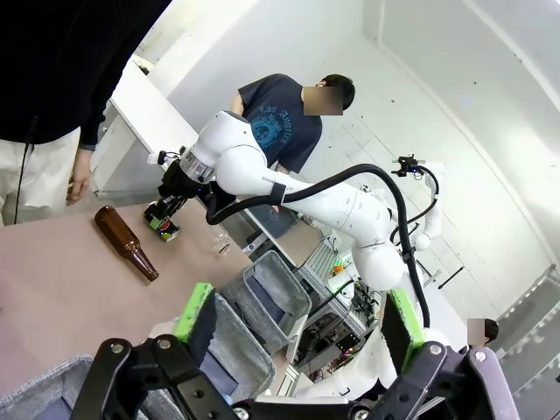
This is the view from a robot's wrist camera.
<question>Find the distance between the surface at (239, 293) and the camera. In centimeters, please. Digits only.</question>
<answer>83.8</answer>
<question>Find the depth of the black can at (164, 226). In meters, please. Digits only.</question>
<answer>0.892</answer>
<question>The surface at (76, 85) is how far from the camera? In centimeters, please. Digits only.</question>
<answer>45.8</answer>
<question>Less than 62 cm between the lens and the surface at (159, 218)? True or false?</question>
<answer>False.</answer>
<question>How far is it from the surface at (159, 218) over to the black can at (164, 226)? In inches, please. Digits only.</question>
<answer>1.9</answer>
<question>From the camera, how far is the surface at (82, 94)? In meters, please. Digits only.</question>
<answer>0.493</answer>
